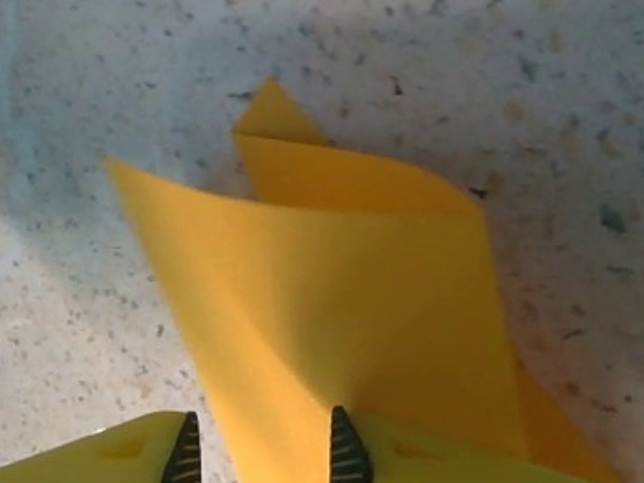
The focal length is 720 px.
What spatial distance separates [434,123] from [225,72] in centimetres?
5.0

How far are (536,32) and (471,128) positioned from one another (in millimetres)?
18

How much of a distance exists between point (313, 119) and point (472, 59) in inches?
1.37

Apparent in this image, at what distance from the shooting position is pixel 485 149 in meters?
0.11

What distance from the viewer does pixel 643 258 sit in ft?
0.33

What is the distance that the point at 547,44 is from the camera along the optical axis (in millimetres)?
99

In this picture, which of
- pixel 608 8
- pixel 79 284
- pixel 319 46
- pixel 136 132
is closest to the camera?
pixel 608 8

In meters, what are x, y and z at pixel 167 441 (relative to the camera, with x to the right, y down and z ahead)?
(-0.017, 0.022, 0.079)

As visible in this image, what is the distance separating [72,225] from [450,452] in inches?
6.25

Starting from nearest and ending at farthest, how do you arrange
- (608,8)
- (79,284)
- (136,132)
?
(608,8), (136,132), (79,284)

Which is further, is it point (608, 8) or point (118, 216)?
point (118, 216)

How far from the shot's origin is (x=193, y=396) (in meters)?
0.19

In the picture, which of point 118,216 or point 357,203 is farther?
point 118,216

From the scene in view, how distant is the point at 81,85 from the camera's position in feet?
0.60

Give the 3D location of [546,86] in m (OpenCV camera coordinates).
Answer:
(0.031, -0.022, 0.101)

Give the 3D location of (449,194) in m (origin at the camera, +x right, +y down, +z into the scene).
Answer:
(0.020, -0.008, 0.115)

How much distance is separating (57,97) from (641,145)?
156mm

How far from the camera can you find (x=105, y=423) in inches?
8.94

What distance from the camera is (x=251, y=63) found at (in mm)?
138

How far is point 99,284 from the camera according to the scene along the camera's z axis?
0.21 meters

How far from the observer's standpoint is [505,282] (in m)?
0.11

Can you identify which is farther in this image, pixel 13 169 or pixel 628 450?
pixel 13 169
